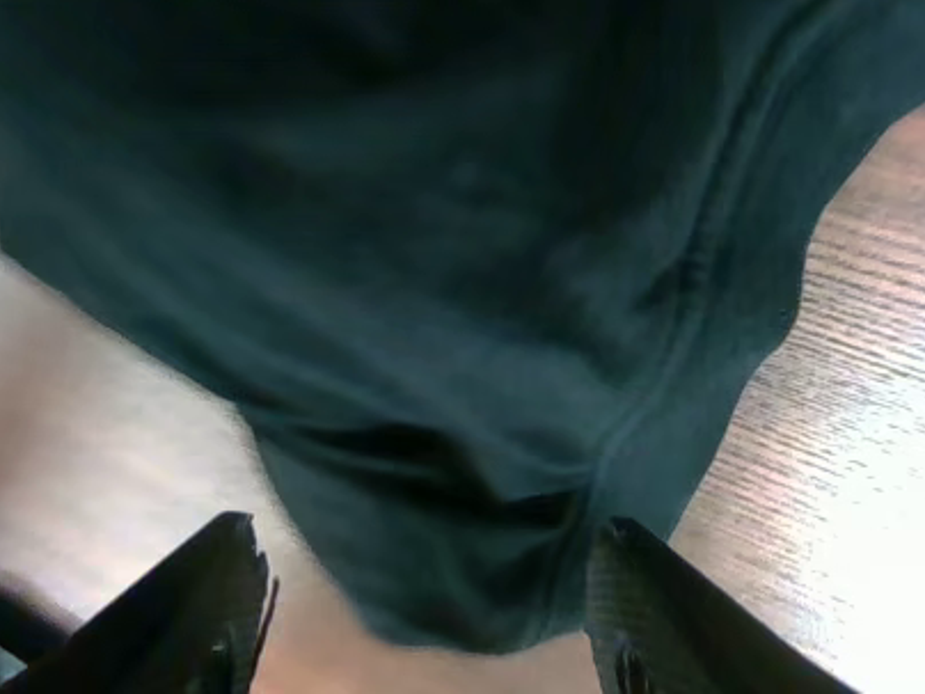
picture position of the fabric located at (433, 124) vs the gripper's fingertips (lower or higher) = higher
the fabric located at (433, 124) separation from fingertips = 3 inches
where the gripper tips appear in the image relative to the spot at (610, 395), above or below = below
